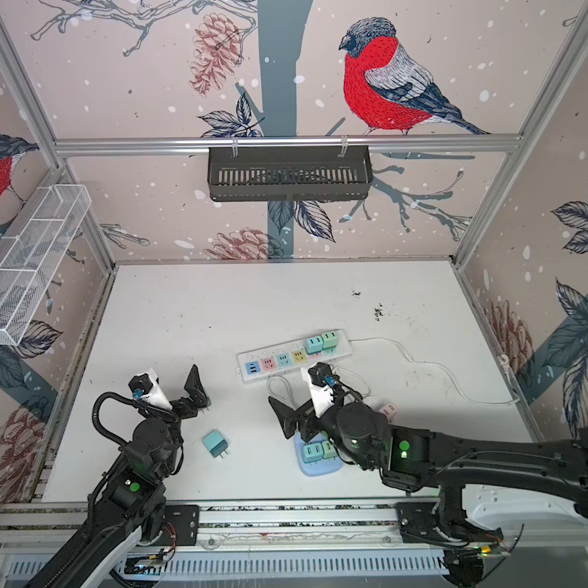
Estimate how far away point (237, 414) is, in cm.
89.9
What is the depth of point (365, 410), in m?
0.55
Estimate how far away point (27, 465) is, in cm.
86.2
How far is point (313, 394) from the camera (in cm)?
62.5
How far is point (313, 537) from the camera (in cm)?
73.9
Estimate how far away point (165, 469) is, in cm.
65.2
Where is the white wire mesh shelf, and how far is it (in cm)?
(24, 267), 79.5 cm
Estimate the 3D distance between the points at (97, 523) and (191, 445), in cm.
30.3
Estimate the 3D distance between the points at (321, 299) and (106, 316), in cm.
65.7
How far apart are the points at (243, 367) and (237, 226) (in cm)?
46.5
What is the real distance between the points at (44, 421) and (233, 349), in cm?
50.6
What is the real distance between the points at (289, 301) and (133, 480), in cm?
65.4
